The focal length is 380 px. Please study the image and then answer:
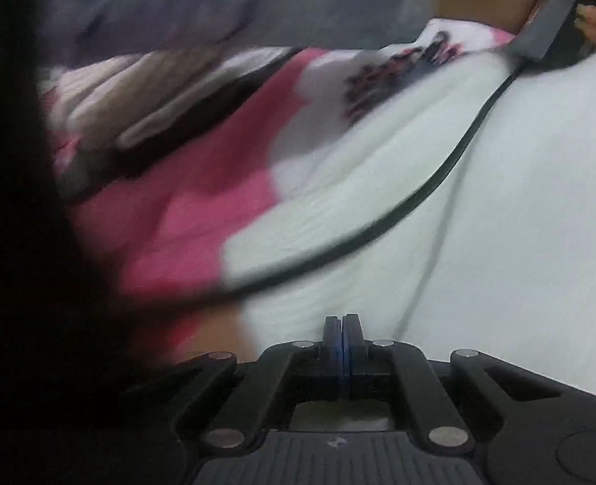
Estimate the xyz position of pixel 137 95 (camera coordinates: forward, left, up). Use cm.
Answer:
(29.1, 14.0, 12.4)

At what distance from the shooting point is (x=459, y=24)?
293mm

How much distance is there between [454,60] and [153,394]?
0.864ft

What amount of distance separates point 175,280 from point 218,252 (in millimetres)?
29

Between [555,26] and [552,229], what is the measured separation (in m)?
0.131

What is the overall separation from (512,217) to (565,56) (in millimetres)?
124

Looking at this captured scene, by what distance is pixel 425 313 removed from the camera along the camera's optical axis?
133 millimetres

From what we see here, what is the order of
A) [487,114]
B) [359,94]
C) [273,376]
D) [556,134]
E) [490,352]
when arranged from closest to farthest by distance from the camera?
[273,376] → [490,352] → [556,134] → [487,114] → [359,94]

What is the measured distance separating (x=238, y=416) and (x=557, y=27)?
23.7cm

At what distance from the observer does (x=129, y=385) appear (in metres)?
0.075

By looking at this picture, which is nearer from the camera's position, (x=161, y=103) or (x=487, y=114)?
(x=487, y=114)

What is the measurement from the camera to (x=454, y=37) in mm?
278

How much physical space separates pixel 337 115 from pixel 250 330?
157mm

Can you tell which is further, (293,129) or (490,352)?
(293,129)

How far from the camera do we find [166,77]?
0.955 feet

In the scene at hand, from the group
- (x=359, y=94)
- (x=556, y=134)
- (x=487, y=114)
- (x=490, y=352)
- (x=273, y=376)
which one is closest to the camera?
(x=273, y=376)

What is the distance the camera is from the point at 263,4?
7.47 inches

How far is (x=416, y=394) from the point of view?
6.9cm

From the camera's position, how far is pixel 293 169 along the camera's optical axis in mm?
228

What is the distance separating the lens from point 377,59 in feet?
0.935

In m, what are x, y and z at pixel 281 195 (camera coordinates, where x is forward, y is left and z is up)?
(0.218, 0.010, 0.026)

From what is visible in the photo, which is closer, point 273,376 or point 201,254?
point 273,376

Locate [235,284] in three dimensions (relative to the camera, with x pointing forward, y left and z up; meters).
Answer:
(0.180, 0.030, -0.020)
